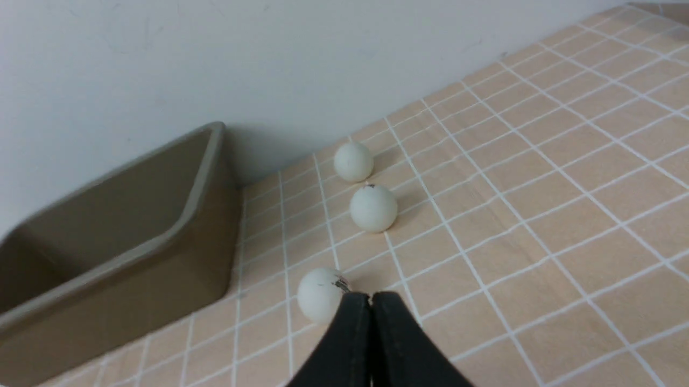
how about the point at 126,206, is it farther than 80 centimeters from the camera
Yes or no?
No

